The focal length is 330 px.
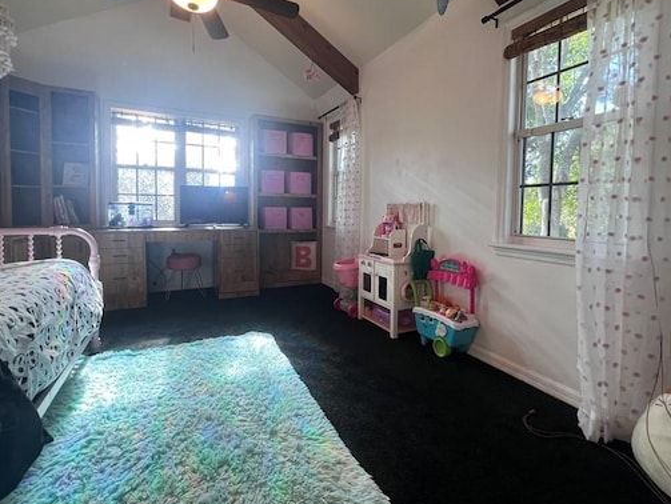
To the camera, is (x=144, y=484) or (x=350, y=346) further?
(x=350, y=346)

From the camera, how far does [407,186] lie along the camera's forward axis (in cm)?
301

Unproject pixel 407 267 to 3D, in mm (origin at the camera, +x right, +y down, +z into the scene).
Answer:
(601, 112, 2746)

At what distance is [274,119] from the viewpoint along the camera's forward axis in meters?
4.24

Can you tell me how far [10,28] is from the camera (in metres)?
2.59

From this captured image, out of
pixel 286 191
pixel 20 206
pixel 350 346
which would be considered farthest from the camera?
pixel 286 191

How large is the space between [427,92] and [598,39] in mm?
1354

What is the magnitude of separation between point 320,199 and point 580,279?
3478 mm

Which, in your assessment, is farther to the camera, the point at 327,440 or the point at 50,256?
the point at 50,256

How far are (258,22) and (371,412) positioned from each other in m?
4.09

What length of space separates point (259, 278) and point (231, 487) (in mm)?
3164

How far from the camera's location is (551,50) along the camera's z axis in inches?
72.8

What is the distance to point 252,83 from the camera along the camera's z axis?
432 cm

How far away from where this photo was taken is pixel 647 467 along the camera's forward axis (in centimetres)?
124

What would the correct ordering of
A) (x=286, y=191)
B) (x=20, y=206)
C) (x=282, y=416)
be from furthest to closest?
(x=286, y=191) → (x=20, y=206) → (x=282, y=416)

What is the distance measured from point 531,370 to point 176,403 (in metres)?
2.02

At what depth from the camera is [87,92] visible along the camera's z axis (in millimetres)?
3469

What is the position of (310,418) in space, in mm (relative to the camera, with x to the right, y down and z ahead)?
(-118, 809, 1736)

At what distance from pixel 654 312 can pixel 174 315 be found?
11.7 feet

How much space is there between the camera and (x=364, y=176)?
3.65 meters

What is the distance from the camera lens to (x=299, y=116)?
4600 mm

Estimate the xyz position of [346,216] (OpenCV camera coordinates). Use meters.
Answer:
(0.13, -0.43, 3.87)

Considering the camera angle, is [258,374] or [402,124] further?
[402,124]
